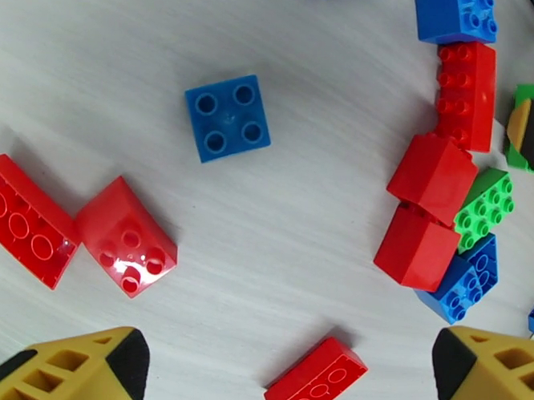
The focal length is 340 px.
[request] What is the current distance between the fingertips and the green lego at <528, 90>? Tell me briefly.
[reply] The green lego at <528, 90> is 24.0 cm away.
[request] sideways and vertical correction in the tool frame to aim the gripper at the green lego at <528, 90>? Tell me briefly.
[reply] Move 18.3 cm to the right and 7.1 cm up.
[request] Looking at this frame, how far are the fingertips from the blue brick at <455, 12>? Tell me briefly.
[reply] I'd put it at 17.9 cm.
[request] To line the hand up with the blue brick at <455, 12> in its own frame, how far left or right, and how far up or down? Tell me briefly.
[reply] It's 9.2 cm to the right and 10.8 cm up.
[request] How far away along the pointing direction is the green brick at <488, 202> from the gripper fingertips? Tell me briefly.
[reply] Approx. 11.4 cm.
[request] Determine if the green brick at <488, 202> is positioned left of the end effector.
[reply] no
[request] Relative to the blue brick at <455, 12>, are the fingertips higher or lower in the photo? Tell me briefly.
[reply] In the photo, the fingertips appear lower than the blue brick at <455, 12>.
